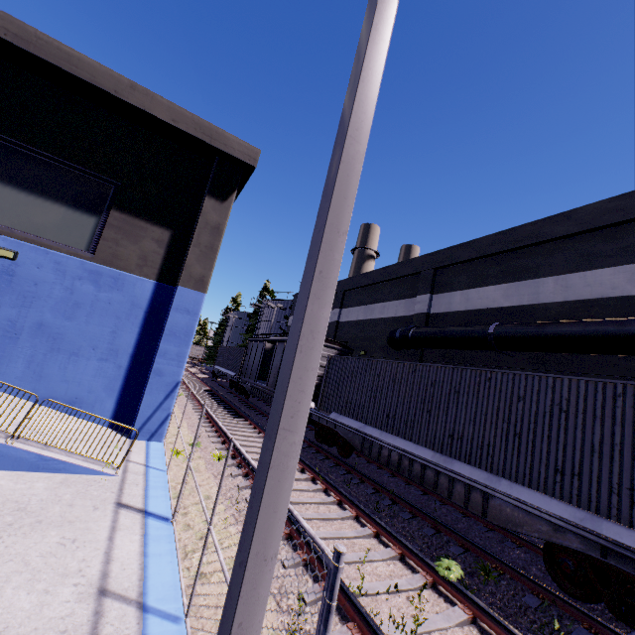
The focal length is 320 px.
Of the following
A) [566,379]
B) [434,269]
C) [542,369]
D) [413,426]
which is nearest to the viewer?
[566,379]

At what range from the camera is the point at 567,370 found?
10.6 metres

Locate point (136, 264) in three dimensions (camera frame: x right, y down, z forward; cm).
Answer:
(-603, -177, 1058)

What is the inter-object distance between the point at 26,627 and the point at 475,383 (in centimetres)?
874

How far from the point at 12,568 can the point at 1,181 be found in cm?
1033

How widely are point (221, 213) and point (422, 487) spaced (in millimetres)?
11983

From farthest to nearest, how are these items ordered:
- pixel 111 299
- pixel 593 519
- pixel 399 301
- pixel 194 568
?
pixel 399 301
pixel 111 299
pixel 593 519
pixel 194 568

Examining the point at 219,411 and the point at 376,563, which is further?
the point at 219,411

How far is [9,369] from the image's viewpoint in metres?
8.95

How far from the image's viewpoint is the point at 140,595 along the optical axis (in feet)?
13.0

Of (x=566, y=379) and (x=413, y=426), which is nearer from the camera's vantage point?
(x=566, y=379)

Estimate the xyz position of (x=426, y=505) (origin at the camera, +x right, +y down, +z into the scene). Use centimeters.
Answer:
(327, 567, 957)

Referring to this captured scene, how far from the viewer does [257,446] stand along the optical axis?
11.9 m

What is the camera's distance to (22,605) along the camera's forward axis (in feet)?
11.4

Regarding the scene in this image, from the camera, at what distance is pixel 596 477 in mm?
5680

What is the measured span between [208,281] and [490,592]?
1083cm

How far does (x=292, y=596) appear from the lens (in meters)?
4.51

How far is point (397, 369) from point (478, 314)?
19.3 feet

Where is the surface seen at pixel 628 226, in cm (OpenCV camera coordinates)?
(1006, -294, 1027)

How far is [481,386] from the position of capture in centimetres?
807

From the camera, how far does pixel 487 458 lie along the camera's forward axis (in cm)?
741

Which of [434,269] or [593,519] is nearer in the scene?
[593,519]

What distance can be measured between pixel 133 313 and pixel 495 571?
11.6 meters
